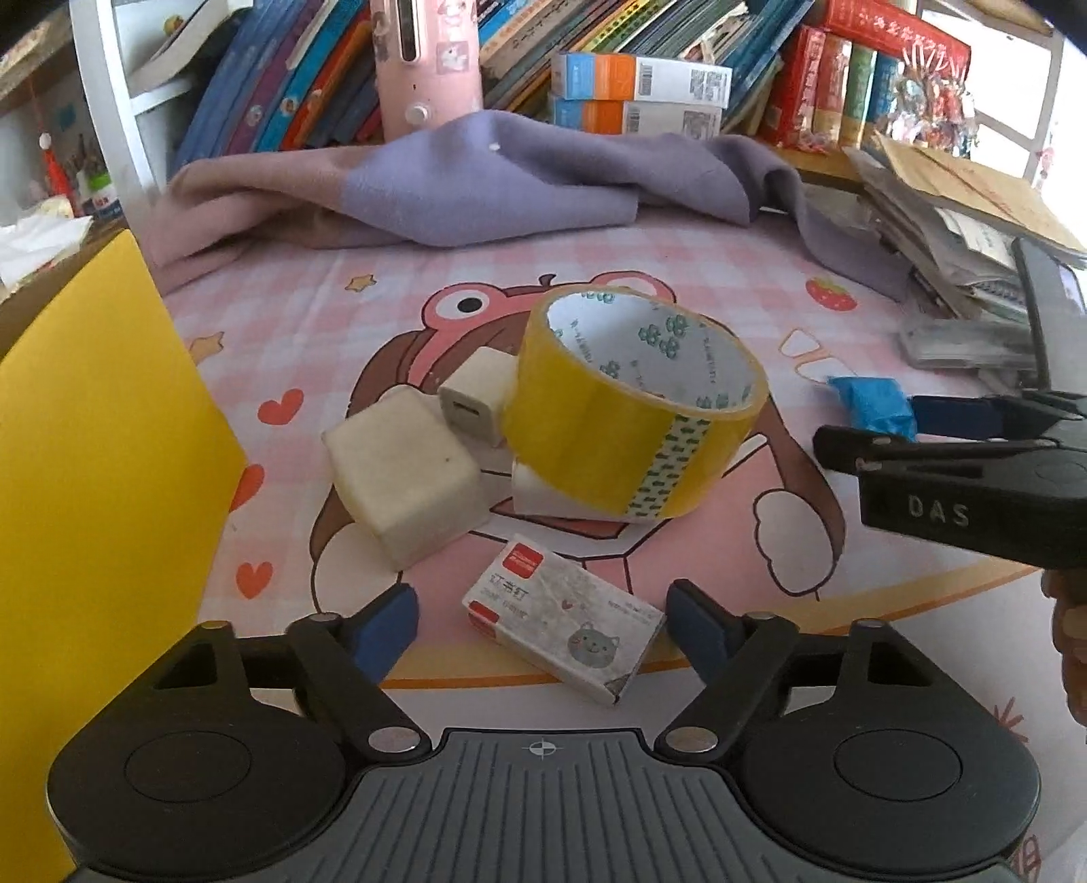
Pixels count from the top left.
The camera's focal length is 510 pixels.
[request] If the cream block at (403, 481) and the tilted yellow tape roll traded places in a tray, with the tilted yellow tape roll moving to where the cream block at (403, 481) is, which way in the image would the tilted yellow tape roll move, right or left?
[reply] left
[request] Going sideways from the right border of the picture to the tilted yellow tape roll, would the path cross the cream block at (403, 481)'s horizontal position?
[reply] no
